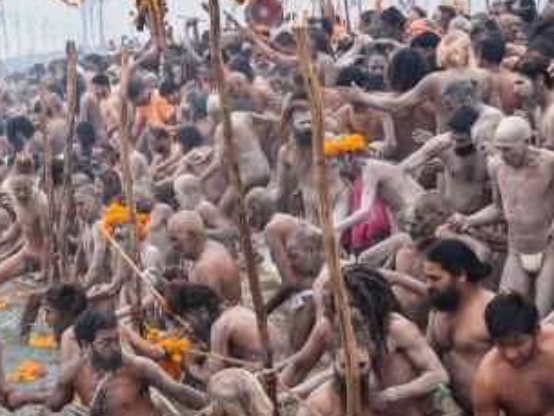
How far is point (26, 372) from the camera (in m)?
10.906
